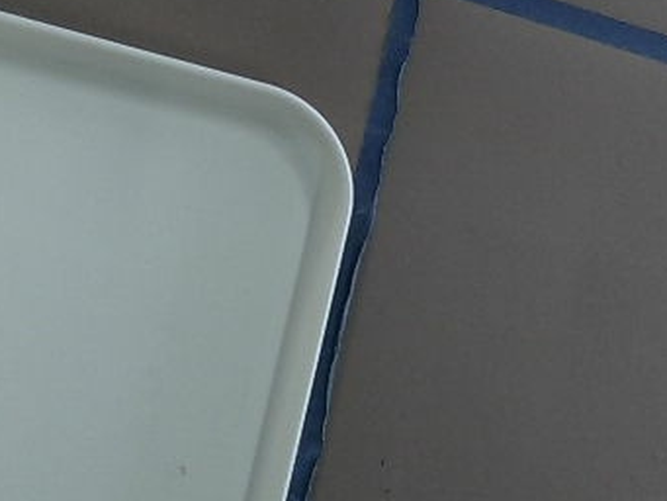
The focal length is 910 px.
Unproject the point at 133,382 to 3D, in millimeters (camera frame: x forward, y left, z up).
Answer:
(288, 61, -41)

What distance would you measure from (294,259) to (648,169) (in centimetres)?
13.5

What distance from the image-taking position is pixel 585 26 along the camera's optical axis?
319mm

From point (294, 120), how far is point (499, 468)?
0.139 metres

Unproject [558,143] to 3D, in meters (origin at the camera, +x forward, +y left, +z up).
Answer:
(0.318, -0.080, 0.038)

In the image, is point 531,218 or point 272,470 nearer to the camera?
point 272,470

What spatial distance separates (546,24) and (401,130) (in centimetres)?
6.6

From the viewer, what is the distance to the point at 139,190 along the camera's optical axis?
287 millimetres

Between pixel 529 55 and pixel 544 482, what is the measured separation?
0.495 ft

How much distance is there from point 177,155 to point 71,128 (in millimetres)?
32

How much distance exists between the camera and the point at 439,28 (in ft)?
1.009

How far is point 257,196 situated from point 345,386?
69mm

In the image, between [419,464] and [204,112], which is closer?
[204,112]

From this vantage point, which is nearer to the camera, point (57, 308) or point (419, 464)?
point (57, 308)

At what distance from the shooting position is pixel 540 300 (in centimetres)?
31.8

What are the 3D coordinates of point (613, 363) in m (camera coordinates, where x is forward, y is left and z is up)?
(0.324, -0.101, -0.041)

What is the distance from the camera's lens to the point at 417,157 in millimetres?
307

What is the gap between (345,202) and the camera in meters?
0.294

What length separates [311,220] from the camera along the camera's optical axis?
0.296m

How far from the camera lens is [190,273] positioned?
29.0 cm

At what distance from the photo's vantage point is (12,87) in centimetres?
27.8
